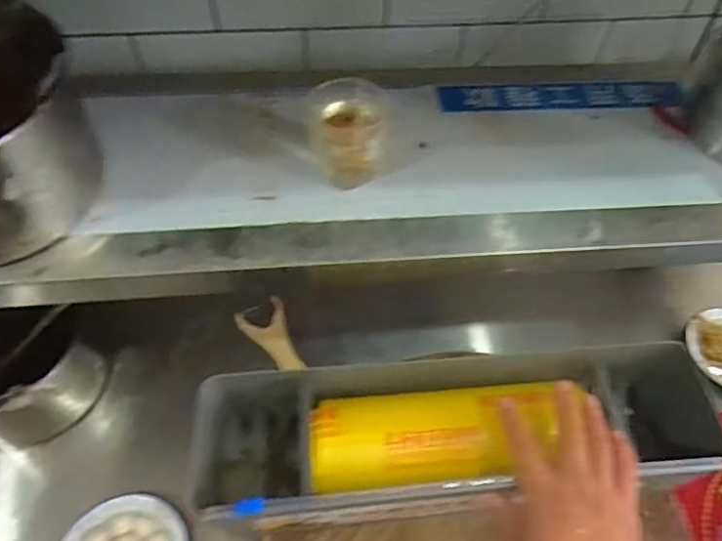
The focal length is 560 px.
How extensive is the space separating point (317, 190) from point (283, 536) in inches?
13.51

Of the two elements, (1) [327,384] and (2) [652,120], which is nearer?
(1) [327,384]

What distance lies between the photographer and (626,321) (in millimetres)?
940

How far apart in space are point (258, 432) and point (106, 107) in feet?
1.172

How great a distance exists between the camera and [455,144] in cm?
60.5

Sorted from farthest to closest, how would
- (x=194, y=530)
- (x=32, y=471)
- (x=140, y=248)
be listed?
(x=32, y=471)
(x=194, y=530)
(x=140, y=248)

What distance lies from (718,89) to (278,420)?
0.566 meters

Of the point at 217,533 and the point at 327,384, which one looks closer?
the point at 327,384

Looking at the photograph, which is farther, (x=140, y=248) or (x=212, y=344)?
(x=212, y=344)

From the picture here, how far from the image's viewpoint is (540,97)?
63.2 centimetres

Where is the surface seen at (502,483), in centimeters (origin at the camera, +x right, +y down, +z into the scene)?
(11.8, 17.7, 46.4)

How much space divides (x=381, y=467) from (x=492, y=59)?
530mm

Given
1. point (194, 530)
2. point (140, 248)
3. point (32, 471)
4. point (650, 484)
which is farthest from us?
point (32, 471)

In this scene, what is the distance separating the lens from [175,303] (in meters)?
0.793

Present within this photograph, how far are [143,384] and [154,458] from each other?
12.2 centimetres

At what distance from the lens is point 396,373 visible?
1.827 feet

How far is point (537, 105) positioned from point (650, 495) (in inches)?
17.12

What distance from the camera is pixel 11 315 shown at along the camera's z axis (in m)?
0.788

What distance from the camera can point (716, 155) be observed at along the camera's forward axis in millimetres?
601

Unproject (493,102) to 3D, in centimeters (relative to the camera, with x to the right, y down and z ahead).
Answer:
(15.0, -19.0, 63.1)

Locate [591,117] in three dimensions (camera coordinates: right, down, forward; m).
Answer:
(0.259, -0.171, 0.619)

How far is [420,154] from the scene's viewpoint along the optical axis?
23.33 inches

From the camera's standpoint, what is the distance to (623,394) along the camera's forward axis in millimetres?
622
